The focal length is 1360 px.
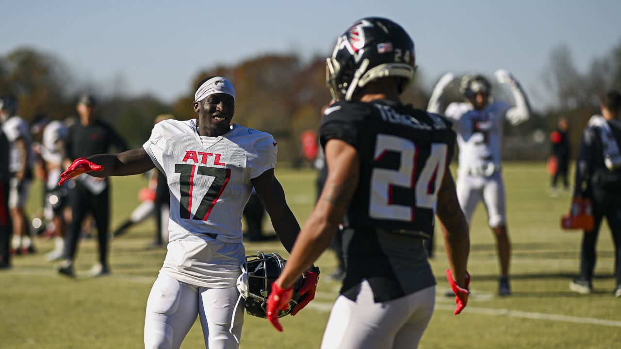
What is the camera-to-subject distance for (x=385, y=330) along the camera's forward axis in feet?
17.6

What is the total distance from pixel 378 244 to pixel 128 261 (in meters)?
17.7

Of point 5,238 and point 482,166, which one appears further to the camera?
point 5,238

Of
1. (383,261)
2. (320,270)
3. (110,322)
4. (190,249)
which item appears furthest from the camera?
(320,270)

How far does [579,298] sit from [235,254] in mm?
8718

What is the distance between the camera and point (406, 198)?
5488 millimetres

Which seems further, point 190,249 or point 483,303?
point 483,303

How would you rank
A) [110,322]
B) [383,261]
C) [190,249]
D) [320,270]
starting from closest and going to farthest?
1. [383,261]
2. [190,249]
3. [110,322]
4. [320,270]

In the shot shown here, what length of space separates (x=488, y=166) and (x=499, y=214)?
0.63 m

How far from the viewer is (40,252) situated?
24625mm

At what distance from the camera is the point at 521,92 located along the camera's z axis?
55.7ft

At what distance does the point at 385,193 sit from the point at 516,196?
4253cm

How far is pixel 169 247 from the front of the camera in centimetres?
787

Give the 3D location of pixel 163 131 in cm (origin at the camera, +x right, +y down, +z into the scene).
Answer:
(-88, -26, 809)

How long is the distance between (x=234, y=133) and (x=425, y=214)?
2573mm

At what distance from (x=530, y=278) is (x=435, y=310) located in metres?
4.05

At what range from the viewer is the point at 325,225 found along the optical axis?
17.4 feet

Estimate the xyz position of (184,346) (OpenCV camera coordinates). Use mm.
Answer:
(-1152, 1574, 12437)

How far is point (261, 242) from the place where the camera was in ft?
88.2

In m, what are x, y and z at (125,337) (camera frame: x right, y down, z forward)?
(-1.75, 1.55, 12.89)

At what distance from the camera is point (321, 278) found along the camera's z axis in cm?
1878

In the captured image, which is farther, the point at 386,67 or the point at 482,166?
the point at 482,166

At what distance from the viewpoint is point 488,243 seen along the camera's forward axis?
2600cm
